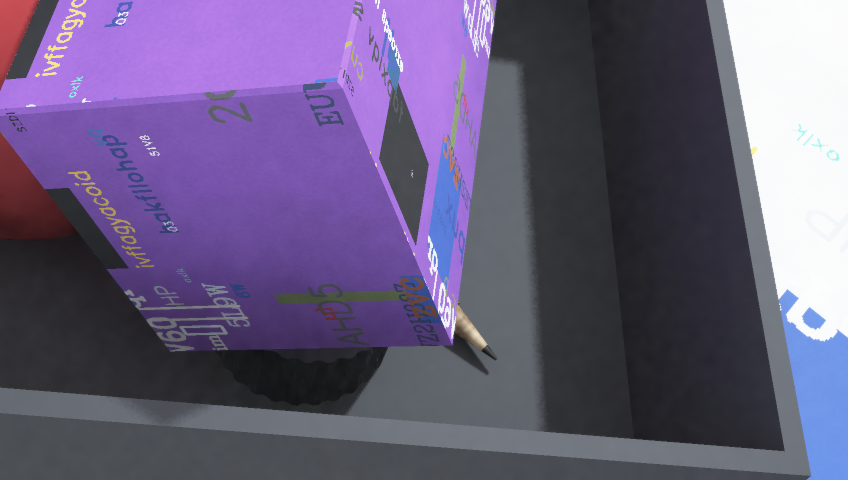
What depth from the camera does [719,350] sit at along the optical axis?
26.5cm

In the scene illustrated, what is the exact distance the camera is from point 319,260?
228 millimetres

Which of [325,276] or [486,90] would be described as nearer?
[325,276]

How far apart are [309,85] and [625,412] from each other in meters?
0.156

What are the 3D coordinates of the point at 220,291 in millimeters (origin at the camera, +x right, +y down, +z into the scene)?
(-40, 10, 241)

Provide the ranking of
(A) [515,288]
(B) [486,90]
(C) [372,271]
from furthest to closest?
(B) [486,90] → (A) [515,288] → (C) [372,271]

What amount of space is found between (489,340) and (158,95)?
0.463ft

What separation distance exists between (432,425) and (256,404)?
0.276 feet

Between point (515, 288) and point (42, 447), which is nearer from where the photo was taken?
point (42, 447)

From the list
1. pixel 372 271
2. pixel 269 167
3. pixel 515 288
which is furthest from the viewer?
pixel 515 288

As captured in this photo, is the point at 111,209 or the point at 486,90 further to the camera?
the point at 486,90

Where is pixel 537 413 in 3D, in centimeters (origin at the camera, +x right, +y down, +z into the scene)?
(2.8, 4.3, 30.7)

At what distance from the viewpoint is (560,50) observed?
374mm

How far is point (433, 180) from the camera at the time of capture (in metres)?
0.239

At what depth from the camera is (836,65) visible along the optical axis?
401 millimetres

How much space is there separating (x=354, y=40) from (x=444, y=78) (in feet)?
0.188

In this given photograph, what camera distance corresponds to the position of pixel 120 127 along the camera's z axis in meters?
0.203

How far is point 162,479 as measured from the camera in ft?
0.754

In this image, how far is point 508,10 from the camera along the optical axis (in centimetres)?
37.9

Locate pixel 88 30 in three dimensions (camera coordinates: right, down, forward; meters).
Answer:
(-0.058, -0.036, 0.211)

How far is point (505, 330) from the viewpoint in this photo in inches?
12.51

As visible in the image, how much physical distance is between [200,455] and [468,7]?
0.383ft

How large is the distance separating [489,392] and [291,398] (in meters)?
0.050
